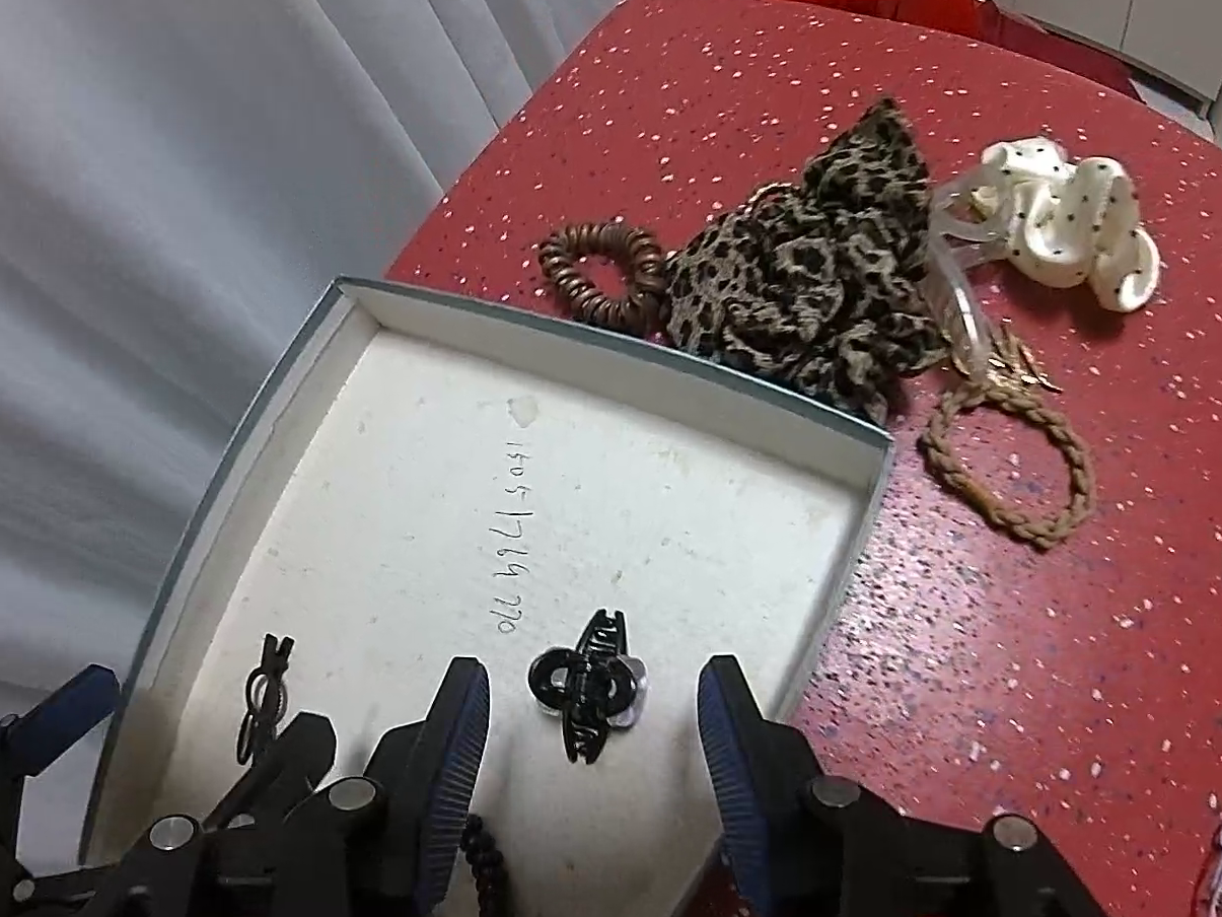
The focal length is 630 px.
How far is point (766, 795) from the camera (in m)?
0.081
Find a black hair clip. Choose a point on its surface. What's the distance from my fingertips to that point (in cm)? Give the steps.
Where the fingertips would meet: at (594, 690), depth ≈ 12.9 cm
Black hair clip: at (592, 685), depth ≈ 15.2 cm
Ahead = object depth − fingertip depth = 15.2 − 12.9 = 2.3 cm
Right of the fingertips ≈ 0.0 cm
Down from the fingertips ≈ 0.5 cm
Straight-line distance = √(ahead² + right² + down²) = √(2.3² + 0.0² + 0.5²) = 2.4 cm
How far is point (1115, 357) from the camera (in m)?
0.159
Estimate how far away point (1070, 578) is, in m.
0.146
